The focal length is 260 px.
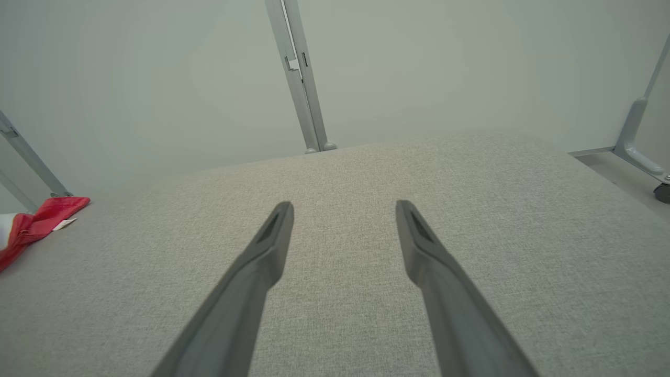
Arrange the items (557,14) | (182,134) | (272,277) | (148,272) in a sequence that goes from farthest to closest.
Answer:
1. (182,134)
2. (557,14)
3. (148,272)
4. (272,277)

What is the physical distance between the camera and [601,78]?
0.663 metres

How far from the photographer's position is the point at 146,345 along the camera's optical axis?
0.705 feet

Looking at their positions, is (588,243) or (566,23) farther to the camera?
(566,23)

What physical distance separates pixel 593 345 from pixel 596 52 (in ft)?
2.682

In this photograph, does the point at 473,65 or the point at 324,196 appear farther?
the point at 473,65

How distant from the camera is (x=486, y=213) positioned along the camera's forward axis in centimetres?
27.0

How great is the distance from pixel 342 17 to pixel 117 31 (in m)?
0.568

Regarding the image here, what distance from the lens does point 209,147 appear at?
798 mm

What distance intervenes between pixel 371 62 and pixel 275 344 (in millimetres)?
660

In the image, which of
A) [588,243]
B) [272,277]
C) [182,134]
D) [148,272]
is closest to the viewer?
[272,277]

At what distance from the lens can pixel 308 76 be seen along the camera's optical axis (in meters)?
0.685

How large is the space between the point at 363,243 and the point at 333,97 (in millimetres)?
552

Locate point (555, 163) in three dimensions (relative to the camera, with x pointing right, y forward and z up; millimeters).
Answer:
(288, 332, 32)

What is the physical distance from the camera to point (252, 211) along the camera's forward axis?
338 millimetres

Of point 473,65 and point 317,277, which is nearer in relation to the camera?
point 317,277

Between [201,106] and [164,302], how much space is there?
2.061 ft

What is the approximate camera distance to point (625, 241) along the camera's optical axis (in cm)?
21.8

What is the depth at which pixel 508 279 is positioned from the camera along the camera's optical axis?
0.684ft

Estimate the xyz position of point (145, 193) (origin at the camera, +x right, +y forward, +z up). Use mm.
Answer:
(-344, 458, -10)

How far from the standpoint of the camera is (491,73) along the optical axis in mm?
670

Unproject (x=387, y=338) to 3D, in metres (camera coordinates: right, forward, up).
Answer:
(0.038, 0.189, -0.111)

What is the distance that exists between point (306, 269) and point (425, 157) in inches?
9.74
